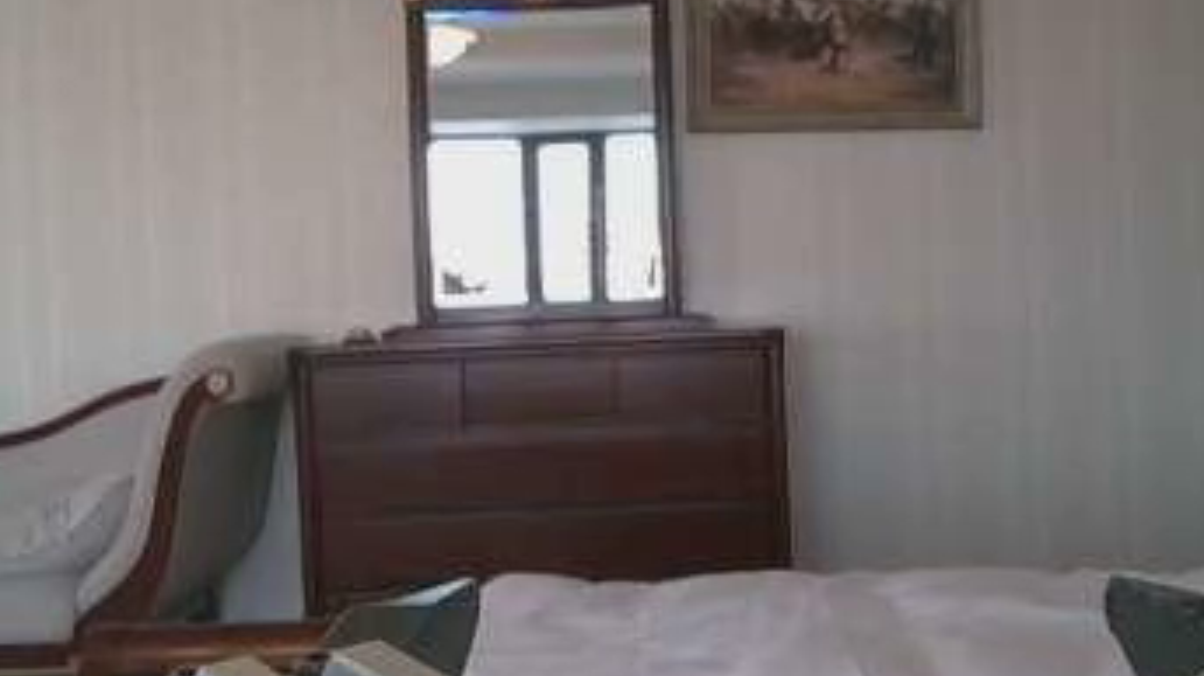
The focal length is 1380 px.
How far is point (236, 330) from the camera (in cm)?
368.8
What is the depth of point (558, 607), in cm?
164.7
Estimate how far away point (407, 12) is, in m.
3.644
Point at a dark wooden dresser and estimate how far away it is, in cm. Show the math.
Position in the image: (463, 450)
Endpoints: (301, 478), (781, 428)
Size in the image = sqrt((781 - 301)^2 + (478 - 428)^2) = 483 px
True size: about 114.2 cm
Distance = focal length * true size / size in the image = 1380 * 114.2 / 483 = 326.3 cm
